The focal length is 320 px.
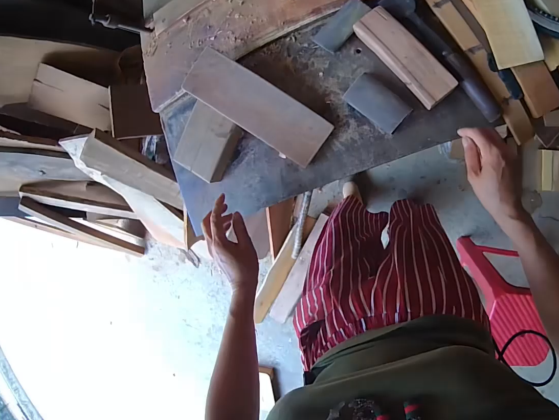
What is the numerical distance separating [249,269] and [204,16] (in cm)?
49.4

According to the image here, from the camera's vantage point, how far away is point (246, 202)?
1.904 feet

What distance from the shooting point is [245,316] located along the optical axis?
0.446 metres

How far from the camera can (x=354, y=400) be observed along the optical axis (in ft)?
0.632

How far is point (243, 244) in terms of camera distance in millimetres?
484

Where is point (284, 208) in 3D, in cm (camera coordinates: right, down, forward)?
(2.1, -0.5, 127.6)

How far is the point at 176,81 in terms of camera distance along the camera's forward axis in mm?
585

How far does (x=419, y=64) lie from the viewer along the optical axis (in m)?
0.394

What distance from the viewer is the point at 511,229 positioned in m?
0.309

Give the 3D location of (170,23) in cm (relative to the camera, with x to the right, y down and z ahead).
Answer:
(-26.4, -39.4, 57.1)

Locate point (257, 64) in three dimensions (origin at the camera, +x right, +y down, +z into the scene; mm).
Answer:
(-53, -261, 534)

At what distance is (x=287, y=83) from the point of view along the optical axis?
0.520 meters

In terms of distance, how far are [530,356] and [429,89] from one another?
88.8 cm

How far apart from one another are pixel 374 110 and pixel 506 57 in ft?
0.745

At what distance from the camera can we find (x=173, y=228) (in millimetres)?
1215
